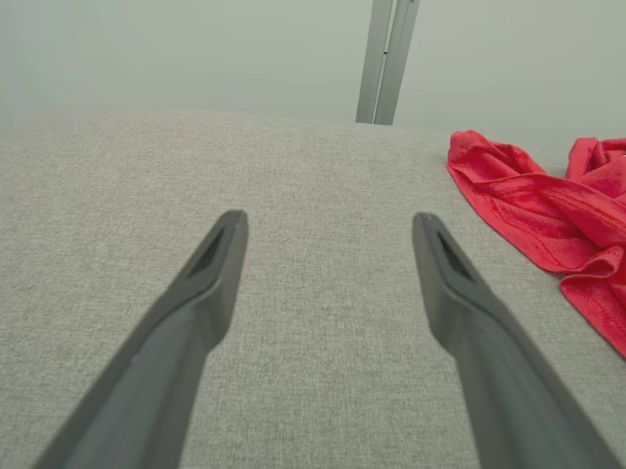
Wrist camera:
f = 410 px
Input: Which is nearer in depth, the pale grey metal post at pixel (402,16) or point (595,311)? Answer in a sentence.
Output: Point (595,311) is nearer.
Input: Next, the distance between point (595,311) and the pale grey metal post at pixel (402,16). A rough figure will do. Answer in a sentence.
Output: My estimate is 59 cm.
Input: Please report the distance between the lens and point (25,44). A rough figure will do. Answer in a sentence.
Output: The camera is 71 cm from point (25,44).
Input: What's the distance from my viewpoint to point (65,14)? A rough figure will do. Tell me briefly.
Output: 67 cm or so.
Input: Tell me the distance from the camera to point (68,236). A rough figure will do. Tell me briefly.
Output: Depth: 27 cm.
Input: Report the depth value at point (536,0). A rough figure will do. Tell me briefly.
Output: Roughly 64 cm.
Input: Please identify which of point (243,163) and point (312,138) is nearest the camera. Tell me briefly.
Output: Should be point (243,163).
